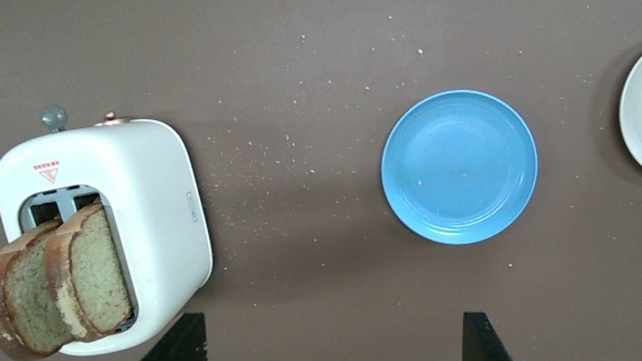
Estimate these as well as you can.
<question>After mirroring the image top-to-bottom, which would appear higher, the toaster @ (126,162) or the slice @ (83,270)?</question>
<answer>the slice</answer>
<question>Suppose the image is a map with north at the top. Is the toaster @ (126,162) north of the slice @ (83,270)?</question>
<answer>yes</answer>
